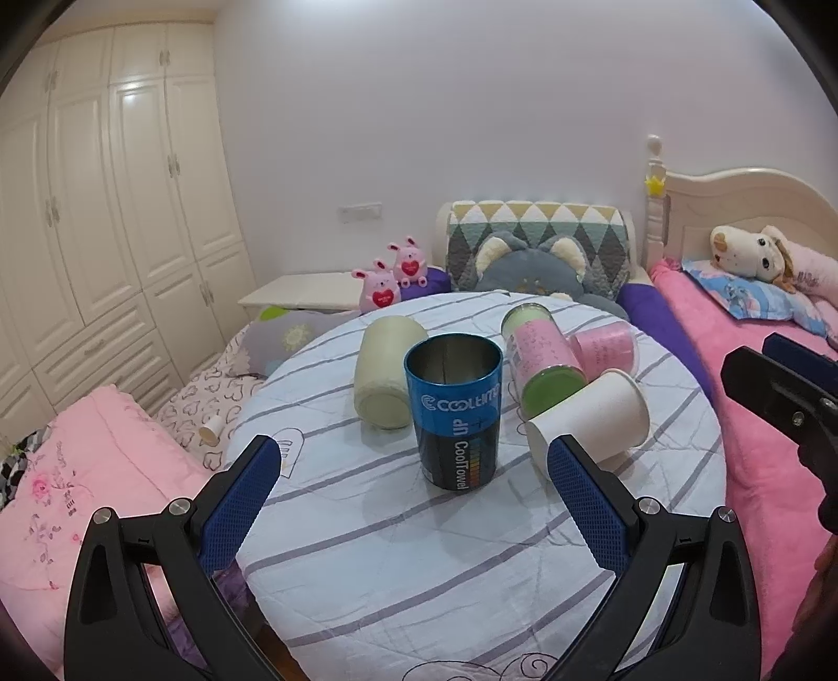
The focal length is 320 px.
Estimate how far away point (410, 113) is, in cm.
110.9
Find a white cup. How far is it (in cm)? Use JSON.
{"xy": [606, 417], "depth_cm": 20.4}
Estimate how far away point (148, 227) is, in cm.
123.1
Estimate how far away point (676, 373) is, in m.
0.30
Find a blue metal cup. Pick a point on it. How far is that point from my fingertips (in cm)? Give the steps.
Where the fingertips would meet: pixel (411, 428), depth ≈ 13.1 cm
Blue metal cup: pixel (455, 372), depth ≈ 25.7 cm
Ahead = object depth - fingertip depth = 25.7 - 13.1 = 12.6 cm
Right of the fingertips ≈ 3.5 cm
Down from the fingertips ≈ -1.2 cm
Straight-line distance = √(ahead² + right² + down²) = √(12.6² + 3.5² + (-1.2)²) = 13.1 cm
